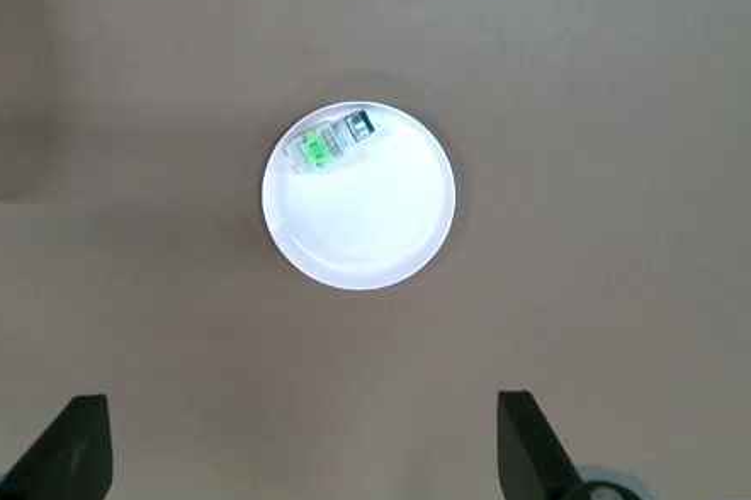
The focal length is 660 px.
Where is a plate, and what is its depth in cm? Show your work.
Pixel: (361, 223)
Edge pixels: (262, 196), (454, 196)
Size in the image = 454 - 262 = 192 px
True size ≈ 18.4 cm
Depth = focal length · true size / size in the image = 660 · 18.4 / 192 = 63.2 cm
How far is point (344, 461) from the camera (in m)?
0.702
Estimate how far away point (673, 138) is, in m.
0.623
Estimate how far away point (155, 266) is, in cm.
67.1
